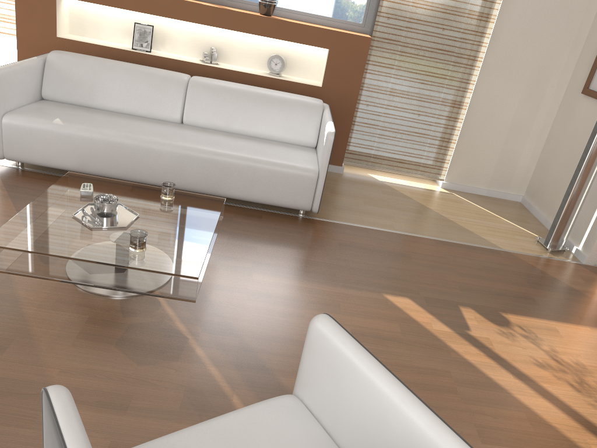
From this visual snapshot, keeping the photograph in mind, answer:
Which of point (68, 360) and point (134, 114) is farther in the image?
point (134, 114)

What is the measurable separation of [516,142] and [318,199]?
2.28m

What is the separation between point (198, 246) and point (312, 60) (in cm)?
273

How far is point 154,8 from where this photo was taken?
13.8 ft

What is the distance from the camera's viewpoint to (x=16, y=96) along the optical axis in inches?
139

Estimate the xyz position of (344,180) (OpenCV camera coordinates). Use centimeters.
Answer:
(41, -39, 461)

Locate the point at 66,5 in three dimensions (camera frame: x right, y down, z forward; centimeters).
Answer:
(-196, -184, 436)

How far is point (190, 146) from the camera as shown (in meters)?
3.49

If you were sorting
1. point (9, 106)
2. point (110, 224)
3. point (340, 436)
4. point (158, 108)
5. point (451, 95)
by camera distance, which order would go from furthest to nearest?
point (451, 95) > point (158, 108) > point (9, 106) > point (110, 224) > point (340, 436)

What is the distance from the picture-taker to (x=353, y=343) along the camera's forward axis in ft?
4.54

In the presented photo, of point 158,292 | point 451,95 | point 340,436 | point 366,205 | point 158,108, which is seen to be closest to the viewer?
point 340,436

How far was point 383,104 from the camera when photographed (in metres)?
4.60

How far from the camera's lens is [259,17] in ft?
13.8

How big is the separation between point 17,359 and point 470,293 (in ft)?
7.96

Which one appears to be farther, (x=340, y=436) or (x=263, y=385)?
(x=263, y=385)

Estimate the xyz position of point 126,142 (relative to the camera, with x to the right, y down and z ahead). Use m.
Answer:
(-1.14, -0.54, 3.43)

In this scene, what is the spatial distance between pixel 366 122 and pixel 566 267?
79.9 inches

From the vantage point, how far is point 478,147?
188 inches

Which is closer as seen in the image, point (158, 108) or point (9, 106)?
point (9, 106)

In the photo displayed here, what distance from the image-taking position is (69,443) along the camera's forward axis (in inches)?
37.4

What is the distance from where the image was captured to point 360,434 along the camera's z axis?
53.3 inches

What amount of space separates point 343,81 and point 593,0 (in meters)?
2.14

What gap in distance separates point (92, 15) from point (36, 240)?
9.76ft
